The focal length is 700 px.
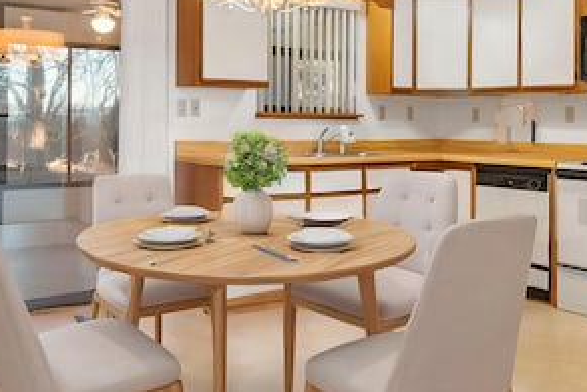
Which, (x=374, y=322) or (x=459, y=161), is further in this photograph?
(x=459, y=161)

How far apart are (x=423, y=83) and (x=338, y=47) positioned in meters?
0.70

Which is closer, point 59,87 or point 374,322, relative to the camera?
point 374,322

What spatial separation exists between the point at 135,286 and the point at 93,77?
2297mm

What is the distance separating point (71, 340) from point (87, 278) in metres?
2.47

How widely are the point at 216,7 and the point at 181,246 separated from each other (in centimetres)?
244

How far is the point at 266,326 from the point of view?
395cm

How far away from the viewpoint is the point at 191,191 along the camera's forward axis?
4459 mm

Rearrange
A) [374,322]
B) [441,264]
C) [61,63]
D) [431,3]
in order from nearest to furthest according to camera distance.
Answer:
1. [441,264]
2. [374,322]
3. [61,63]
4. [431,3]

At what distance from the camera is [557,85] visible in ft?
14.7

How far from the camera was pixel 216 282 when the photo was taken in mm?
1881

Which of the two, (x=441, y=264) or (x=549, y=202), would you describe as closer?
(x=441, y=264)

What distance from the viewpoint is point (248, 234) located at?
250 cm

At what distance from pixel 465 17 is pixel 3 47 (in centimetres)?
317

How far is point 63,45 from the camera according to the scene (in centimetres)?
426

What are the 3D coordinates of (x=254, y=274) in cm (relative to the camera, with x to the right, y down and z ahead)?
(-10, 20, 190)

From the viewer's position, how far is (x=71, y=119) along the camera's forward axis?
14.2 ft

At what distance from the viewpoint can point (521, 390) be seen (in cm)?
306

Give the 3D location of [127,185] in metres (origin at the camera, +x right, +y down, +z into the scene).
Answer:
(-0.75, -0.05, 3.22)

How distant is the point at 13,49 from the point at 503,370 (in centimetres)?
338

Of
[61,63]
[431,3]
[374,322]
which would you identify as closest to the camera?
[374,322]

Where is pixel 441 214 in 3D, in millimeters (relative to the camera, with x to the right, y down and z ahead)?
(619, 70, 2924)

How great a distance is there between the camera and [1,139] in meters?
4.13
